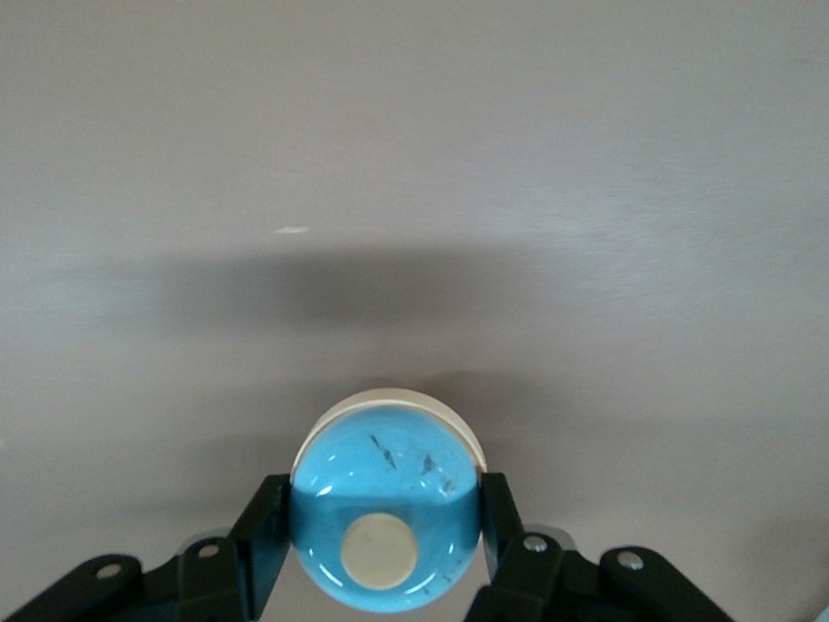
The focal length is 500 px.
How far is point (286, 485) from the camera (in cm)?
15.0
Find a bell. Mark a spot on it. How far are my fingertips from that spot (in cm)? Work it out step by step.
Where the fingertips would meet: pixel (384, 495), depth ≈ 16.4 cm
Bell: pixel (386, 520), depth ≈ 12.6 cm
Forward = object depth - fingertip depth = 12.6 - 16.4 = -3.8 cm
Right of the fingertips ≈ 0.3 cm
Down from the fingertips ≈ -0.8 cm
Total distance = sqrt(forward^2 + right^2 + down^2) = sqrt((-3.8)^2 + 0.3^2 + (-0.8)^2) = 3.9 cm
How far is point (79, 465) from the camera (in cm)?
20.8
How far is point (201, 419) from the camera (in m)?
0.201
